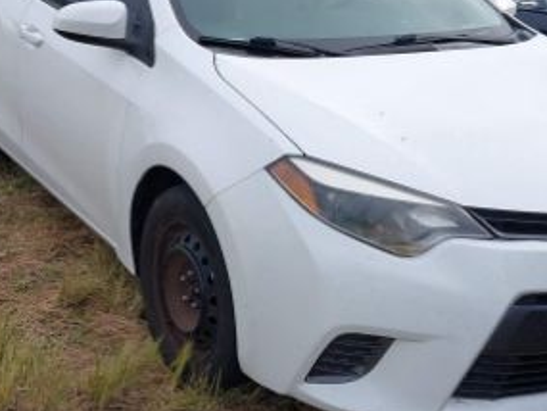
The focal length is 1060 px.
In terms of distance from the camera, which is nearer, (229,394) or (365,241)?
(365,241)

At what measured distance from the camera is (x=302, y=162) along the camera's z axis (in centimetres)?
282

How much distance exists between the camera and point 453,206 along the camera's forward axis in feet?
8.91

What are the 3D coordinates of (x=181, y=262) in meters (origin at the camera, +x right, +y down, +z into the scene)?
(-0.28, 0.17, 3.24)

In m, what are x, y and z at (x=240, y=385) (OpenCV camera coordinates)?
(-0.10, 0.53, 3.17)

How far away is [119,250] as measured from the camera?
11.9ft

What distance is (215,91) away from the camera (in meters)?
3.13

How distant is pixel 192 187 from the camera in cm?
304

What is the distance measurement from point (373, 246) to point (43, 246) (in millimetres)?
2201

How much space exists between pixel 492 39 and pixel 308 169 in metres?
1.33

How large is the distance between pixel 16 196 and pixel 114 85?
1750mm

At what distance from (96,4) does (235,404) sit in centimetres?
139

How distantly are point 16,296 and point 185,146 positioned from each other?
1.29m

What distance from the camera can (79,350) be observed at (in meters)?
3.63

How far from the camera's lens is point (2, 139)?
4.82 m

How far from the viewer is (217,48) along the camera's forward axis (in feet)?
11.0

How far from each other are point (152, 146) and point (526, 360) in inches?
49.9

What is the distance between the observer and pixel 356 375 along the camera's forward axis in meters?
2.82

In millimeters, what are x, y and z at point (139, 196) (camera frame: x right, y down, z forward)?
(-432, -29, 3417)
